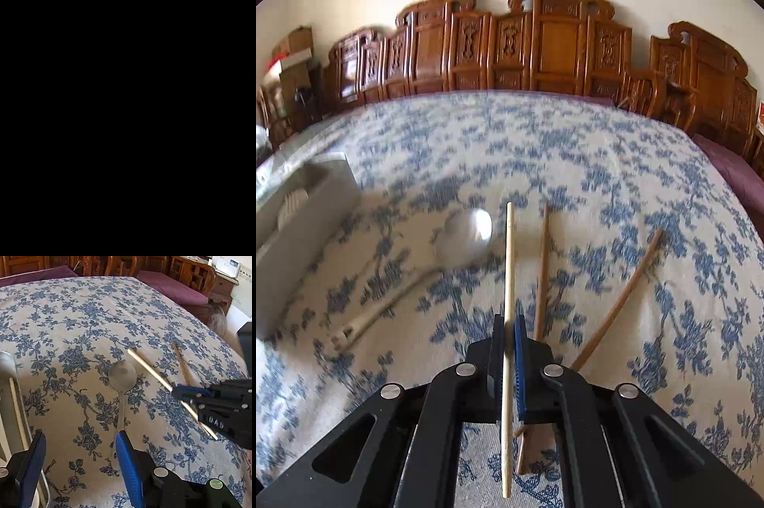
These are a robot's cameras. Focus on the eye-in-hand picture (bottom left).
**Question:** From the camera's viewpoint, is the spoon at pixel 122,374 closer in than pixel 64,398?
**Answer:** no

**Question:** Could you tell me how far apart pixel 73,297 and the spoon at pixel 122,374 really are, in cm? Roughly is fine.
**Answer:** 32cm

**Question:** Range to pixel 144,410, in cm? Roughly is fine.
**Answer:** 26cm

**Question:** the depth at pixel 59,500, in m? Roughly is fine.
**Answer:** 0.16m

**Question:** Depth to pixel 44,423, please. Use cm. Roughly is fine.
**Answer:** 21cm

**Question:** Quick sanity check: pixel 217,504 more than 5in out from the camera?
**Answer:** no

